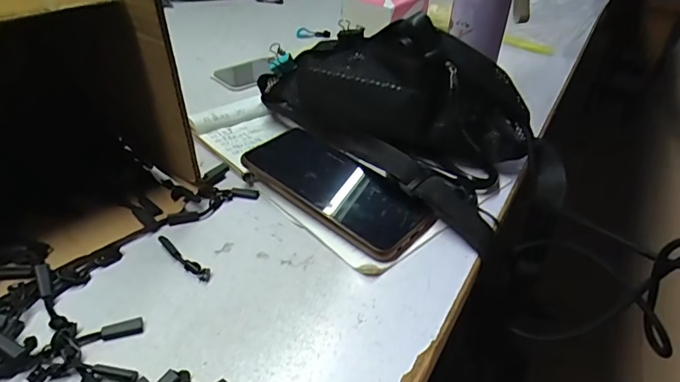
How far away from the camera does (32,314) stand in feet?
0.959

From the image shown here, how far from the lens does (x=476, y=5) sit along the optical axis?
0.502 m

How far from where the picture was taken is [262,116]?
500 mm

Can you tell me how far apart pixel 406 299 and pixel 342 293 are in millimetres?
45

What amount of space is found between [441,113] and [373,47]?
0.087 m

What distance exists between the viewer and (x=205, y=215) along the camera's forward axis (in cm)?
37.7

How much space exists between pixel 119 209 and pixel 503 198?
1.073 feet

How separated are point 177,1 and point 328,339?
80.6 cm

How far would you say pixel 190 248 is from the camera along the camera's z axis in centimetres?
34.4

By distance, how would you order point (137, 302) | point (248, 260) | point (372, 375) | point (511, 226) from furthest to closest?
point (511, 226)
point (248, 260)
point (137, 302)
point (372, 375)

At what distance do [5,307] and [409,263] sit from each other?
0.887ft

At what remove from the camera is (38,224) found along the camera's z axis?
348 millimetres

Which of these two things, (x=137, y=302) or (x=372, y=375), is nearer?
(x=372, y=375)

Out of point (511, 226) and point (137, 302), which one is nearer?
point (137, 302)

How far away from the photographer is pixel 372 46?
1.379ft

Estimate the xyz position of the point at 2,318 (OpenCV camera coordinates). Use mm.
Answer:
(-205, 78, 277)

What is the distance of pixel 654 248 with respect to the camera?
78.95 inches

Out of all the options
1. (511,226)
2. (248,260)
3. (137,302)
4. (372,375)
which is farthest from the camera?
(511,226)

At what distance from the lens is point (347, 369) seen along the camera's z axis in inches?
10.61

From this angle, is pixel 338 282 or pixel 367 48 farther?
pixel 367 48

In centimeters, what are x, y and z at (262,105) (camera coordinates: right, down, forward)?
(-8.5, -9.4, 50.1)

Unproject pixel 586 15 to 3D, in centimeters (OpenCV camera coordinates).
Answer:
(36.9, -26.2, 68.2)

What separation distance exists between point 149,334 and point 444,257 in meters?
0.212
